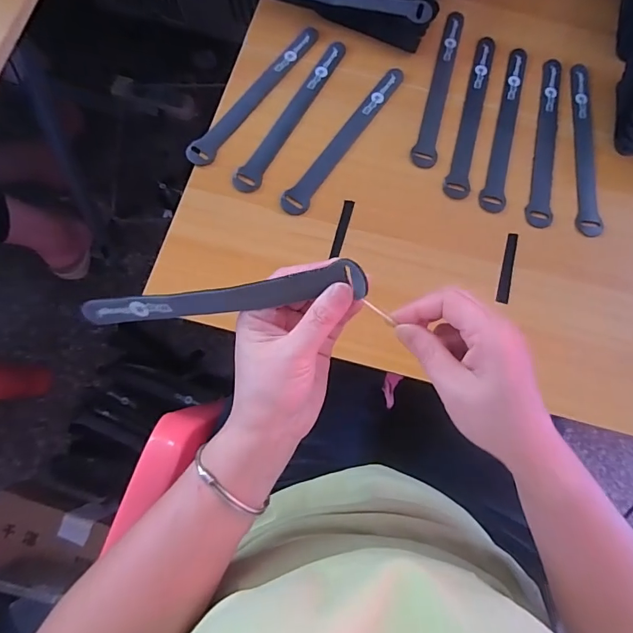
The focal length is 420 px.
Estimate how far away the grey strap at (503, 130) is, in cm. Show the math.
Edges: (515, 49), (490, 213)
Physical size ~ 17.3 cm
Apparent size = sqrt((515 - 490)**2 + (213 - 49)**2) = 166 px
Depth = focal length * physical size / apparent size = 420 * 17.3 / 166 = 43.8 cm
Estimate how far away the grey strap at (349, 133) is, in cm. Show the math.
Edges: (393, 68), (286, 213)
Physical size ~ 18.1 cm
Apparent size = sqrt((393 - 286)**2 + (213 - 68)**2) = 180 px
Depth = focal length * physical size / apparent size = 420 * 18.1 / 180 = 42.2 cm
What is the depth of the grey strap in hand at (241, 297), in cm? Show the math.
Edges: (81, 308), (367, 279)
Physical size ~ 19.3 cm
Apparent size = sqrt((367 - 81)**2 + (308 - 279)**2) = 287 px
Depth = focal length * physical size / apparent size = 420 * 19.3 / 287 = 28.2 cm
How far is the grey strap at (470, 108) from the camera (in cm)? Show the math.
Edges: (483, 37), (454, 199)
Physical size ~ 17.2 cm
Apparent size = sqrt((483 - 454)**2 + (199 - 37)**2) = 165 px
Depth = focal length * physical size / apparent size = 420 * 17.2 / 165 = 43.8 cm
